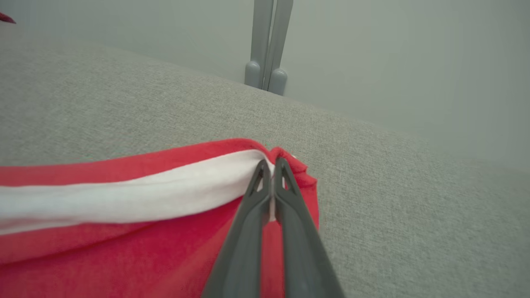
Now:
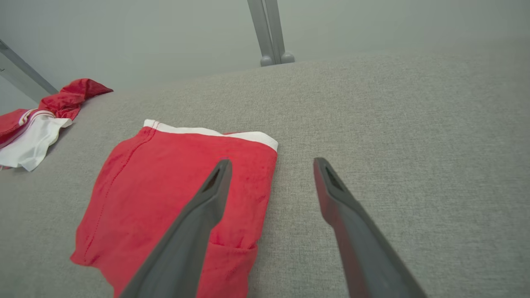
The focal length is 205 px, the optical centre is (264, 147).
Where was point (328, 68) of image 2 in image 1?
[334, 140]
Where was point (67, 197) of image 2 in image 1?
out of view
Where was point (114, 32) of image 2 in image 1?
out of view
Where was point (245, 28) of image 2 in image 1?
[241, 16]
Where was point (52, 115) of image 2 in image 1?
out of view
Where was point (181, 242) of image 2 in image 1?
on the gripper
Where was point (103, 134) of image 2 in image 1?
out of view
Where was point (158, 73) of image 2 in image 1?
[109, 20]
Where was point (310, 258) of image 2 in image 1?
out of view
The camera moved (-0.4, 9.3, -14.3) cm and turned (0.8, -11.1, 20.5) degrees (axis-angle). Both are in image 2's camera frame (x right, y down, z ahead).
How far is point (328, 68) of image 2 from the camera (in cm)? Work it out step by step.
Match in image 1: (334, 140)
Lens distortion: small
With the camera's turn undone = (334, 140) rotated by (-0.8, 11.1, -20.5) degrees = (374, 109)
Parallax in x = 374 - 328 = 46 px
Pixels from centre = 374 - 264 = 110 px
Depth = (focal length * move right - pixels from centre * move ahead) / parallax = (205 * (-0.4) - 110 * (-14.3)) / 46 = (-82 - (-1573)) / 46 = 1491 / 46 = 32.4 cm
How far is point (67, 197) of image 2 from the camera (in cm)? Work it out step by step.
Match in image 1: out of view, so can't triangulate
Depth by eye ≈ 27.0 cm
